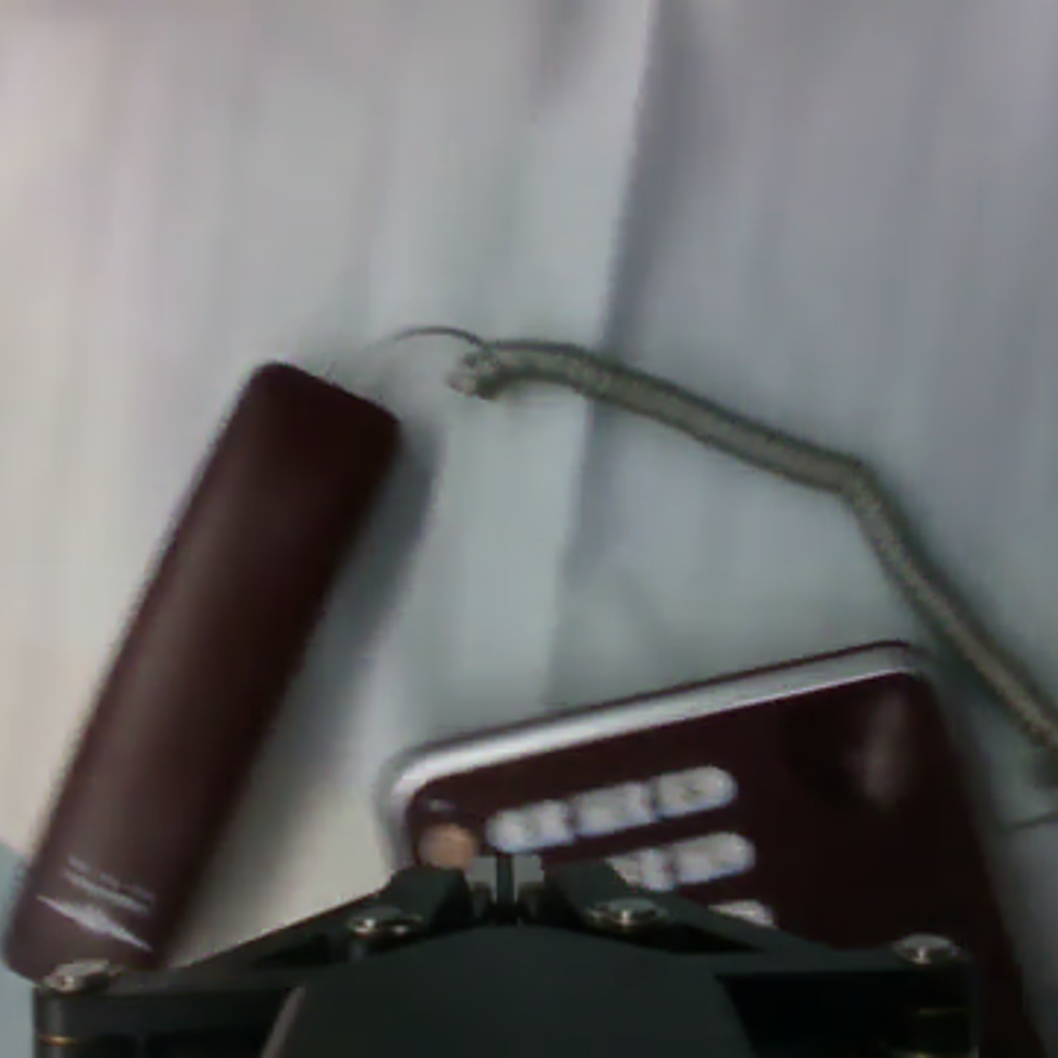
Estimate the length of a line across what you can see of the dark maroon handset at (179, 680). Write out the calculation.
Real size: about 4.4 cm
Edge pixels: (119, 653), (269, 721)
Apparent size = sqrt((269 - 119)^2 + (721 - 653)^2) = 165 px
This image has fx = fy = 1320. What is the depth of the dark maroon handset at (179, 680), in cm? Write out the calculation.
Distance = focal length * real size / apparent size = 1320 * 4.4 / 165 = 35.2 cm
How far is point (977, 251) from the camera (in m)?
0.391
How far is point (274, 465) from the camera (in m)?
0.366
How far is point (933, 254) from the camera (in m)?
0.391
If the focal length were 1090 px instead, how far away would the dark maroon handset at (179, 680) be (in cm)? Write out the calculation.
Distance = focal length * real size / apparent size = 1090 * 4.4 / 165 = 29.1 cm
